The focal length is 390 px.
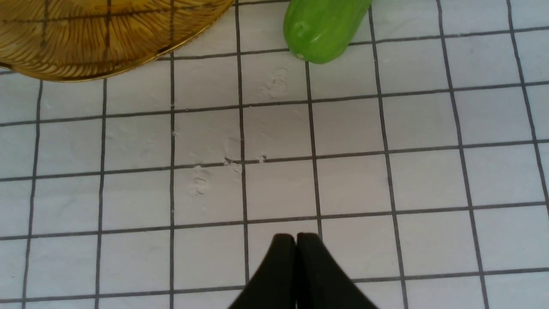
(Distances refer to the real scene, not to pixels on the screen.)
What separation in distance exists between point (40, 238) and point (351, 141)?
0.717ft

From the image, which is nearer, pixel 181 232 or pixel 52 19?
pixel 181 232

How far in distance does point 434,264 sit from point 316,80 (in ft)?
0.473

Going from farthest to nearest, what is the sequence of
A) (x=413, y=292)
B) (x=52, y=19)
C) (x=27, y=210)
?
(x=52, y=19)
(x=27, y=210)
(x=413, y=292)

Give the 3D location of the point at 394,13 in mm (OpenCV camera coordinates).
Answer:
(80, -107, 282)

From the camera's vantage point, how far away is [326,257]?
9.7 cm

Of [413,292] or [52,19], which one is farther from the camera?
[52,19]

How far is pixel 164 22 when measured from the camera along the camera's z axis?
28.8 centimetres

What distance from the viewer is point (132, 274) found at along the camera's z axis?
25.4cm

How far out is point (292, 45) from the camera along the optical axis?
0.821 feet

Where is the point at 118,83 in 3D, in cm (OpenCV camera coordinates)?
(-11.8, -5.6, 28.1)

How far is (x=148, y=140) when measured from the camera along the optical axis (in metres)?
0.272

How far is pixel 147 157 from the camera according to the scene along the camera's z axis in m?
0.269

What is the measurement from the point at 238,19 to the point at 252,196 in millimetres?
131

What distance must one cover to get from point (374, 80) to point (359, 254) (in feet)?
0.391

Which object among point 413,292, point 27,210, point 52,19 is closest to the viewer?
point 413,292

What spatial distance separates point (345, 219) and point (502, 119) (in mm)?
126

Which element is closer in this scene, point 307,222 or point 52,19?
point 307,222

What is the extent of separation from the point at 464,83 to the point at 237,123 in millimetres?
159

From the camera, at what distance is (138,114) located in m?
0.276

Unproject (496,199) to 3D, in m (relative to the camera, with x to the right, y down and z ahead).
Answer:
(0.139, 0.025, 0.253)

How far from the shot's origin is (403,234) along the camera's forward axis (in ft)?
0.825

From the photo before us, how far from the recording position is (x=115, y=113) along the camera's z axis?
277mm
